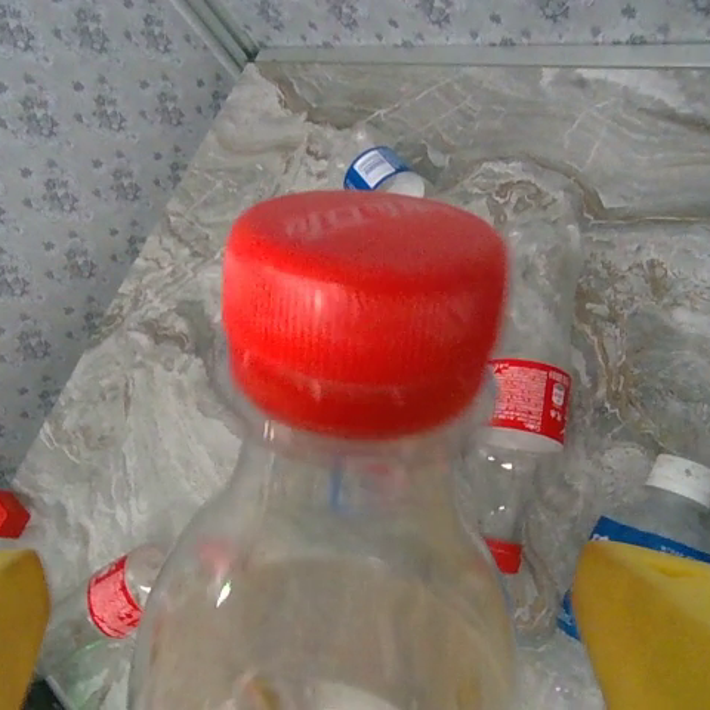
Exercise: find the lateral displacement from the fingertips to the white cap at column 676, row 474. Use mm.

202 mm right.

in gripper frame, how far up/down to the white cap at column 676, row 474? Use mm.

120 mm down.

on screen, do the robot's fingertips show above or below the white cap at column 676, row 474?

Below.

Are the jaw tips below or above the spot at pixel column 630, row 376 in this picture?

Below.

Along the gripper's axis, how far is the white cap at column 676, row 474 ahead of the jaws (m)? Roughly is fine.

0.18 m.

